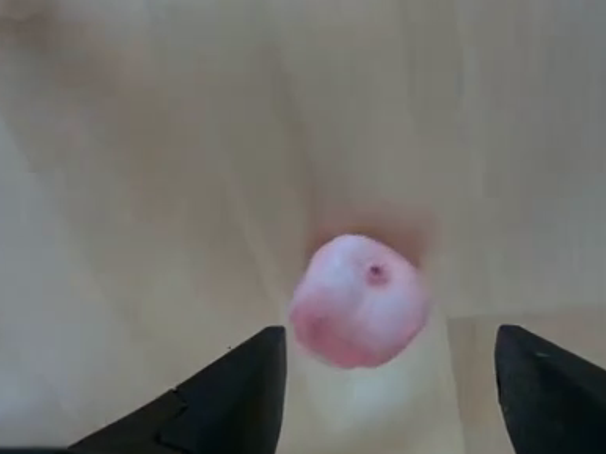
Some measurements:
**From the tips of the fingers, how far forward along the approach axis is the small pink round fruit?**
1.0in

